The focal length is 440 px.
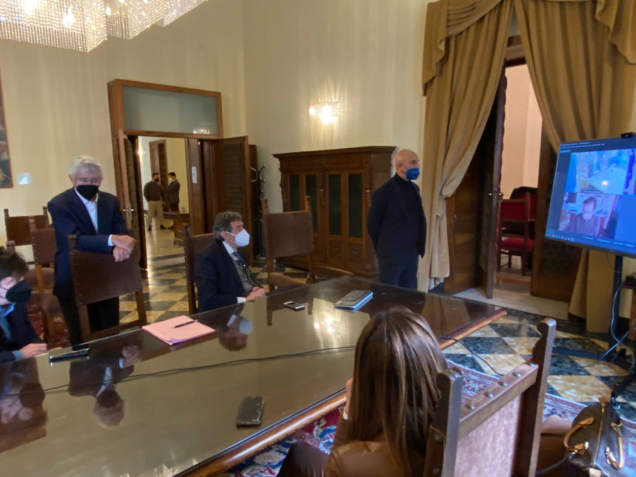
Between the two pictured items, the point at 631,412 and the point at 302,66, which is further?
the point at 302,66

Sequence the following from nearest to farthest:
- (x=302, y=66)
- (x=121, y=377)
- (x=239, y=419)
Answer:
(x=239, y=419) → (x=121, y=377) → (x=302, y=66)

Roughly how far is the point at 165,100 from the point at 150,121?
0.38 meters

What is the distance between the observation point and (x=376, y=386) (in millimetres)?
846

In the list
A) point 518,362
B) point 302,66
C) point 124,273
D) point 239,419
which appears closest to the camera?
point 239,419

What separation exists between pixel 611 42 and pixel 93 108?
17.4 feet

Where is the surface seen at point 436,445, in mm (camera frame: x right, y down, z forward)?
(173, 303, 642)

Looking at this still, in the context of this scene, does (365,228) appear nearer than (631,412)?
No

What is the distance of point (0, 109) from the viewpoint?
463 cm

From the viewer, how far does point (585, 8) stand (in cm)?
326

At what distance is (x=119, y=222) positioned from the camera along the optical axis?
2.68 metres

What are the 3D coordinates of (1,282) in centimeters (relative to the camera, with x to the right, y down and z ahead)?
(-113, 16, 153)

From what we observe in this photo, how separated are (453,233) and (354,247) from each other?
1.11m

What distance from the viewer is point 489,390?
75cm

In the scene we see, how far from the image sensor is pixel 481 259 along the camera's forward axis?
4.66 meters

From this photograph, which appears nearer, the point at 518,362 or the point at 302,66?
the point at 518,362

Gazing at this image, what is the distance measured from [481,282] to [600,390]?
7.27 feet

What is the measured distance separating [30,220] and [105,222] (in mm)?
1859

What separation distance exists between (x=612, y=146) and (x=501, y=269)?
11.1 ft

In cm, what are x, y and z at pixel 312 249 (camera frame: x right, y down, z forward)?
(-4, 8, 313)

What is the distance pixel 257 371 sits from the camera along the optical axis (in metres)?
1.39

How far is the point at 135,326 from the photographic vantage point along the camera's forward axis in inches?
96.1

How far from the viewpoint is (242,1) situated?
6.60 metres
